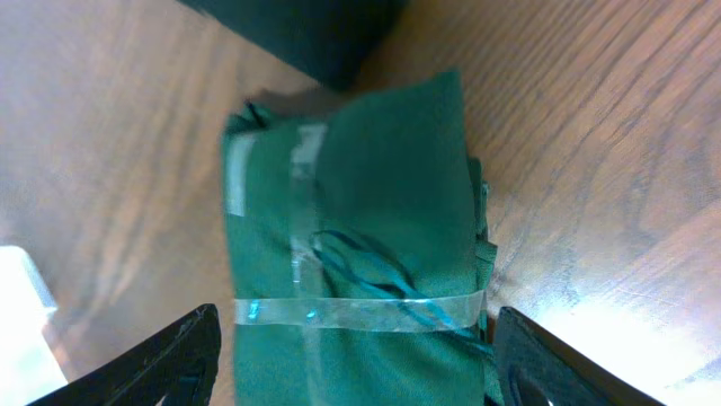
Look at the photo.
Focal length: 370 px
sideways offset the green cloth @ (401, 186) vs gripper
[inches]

Right by 0.6in

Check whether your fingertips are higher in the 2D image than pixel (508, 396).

Yes

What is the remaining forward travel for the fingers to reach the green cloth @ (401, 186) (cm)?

5.4cm

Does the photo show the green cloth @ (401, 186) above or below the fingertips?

Above

